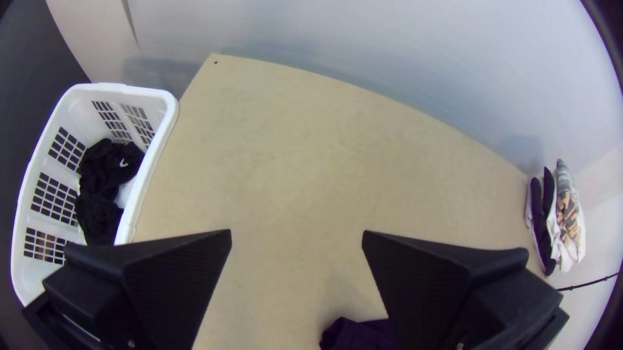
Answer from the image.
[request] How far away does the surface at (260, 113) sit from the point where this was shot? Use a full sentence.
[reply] The estimated depth of the surface at (260, 113) from the camera is 344 mm.
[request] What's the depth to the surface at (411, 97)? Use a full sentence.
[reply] Judging by eye, the surface at (411, 97) is 503 mm from the camera.
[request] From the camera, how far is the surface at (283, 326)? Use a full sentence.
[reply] The distance from the camera to the surface at (283, 326) comes out to 243 mm.
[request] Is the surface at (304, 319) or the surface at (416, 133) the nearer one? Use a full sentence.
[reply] Of the surface at (304, 319) and the surface at (416, 133), the camera is closer to the surface at (304, 319).
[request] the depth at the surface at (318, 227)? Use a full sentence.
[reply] The range from the camera to the surface at (318, 227) is 295 mm.
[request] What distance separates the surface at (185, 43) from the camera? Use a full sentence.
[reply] The camera is separated from the surface at (185, 43) by 494 mm.
